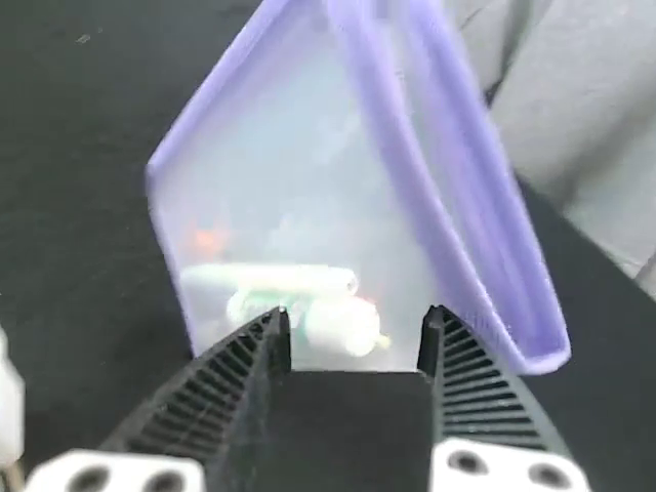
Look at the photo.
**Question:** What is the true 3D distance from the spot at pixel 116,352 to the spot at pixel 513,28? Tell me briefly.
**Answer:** Looks like 23.6 inches.

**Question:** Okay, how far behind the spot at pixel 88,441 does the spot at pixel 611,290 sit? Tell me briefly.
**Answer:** About 6.6 inches.

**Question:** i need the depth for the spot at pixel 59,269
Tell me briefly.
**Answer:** It's roughly 12.6 inches from the lens.

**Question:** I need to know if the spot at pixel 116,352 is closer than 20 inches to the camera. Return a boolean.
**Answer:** true

